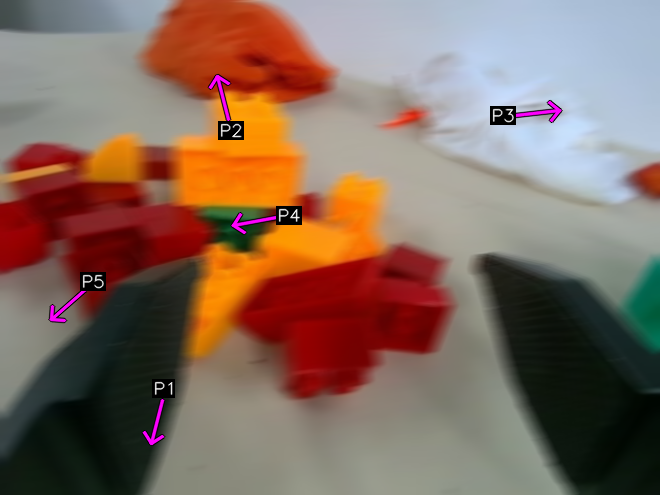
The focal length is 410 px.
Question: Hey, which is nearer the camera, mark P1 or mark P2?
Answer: mark P1

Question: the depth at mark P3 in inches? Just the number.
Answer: 20.0

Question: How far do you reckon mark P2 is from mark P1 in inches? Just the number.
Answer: 18.2

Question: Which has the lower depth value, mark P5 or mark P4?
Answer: mark P5

